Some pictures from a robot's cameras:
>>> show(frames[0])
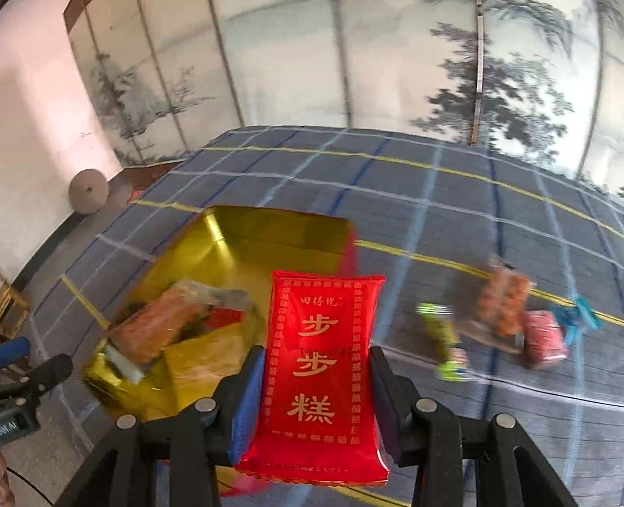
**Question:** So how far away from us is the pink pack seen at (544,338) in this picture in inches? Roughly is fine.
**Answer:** 6 in

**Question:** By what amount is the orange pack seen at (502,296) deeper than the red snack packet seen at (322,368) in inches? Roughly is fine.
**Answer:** 4 in

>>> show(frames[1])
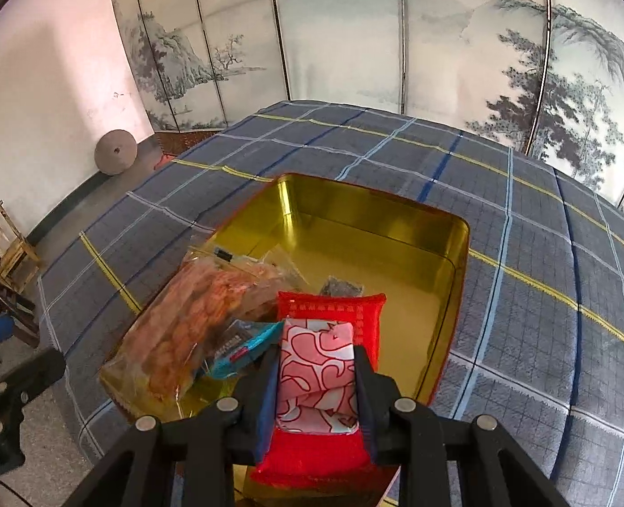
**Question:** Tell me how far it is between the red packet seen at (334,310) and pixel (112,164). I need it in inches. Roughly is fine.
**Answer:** 116 in

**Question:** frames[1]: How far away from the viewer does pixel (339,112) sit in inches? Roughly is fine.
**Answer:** 21 in

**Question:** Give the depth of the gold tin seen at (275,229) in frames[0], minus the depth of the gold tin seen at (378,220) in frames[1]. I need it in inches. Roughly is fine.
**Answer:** 2 in

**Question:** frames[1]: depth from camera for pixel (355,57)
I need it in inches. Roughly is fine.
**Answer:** 33 in

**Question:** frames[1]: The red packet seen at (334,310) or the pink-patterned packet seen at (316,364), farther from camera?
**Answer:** the red packet

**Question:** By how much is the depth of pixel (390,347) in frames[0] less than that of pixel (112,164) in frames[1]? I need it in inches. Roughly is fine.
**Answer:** 75 in

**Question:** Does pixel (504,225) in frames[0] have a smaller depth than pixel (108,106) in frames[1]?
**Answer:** yes

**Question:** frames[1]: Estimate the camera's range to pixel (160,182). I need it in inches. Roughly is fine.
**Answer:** 16 in

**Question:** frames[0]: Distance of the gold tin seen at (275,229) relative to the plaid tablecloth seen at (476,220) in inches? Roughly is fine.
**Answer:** 10 in

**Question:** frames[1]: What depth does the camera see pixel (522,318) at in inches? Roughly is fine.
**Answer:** 7 in

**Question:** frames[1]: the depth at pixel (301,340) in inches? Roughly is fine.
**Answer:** 4 in

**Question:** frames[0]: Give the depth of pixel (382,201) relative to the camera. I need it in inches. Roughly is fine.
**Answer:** 14 in

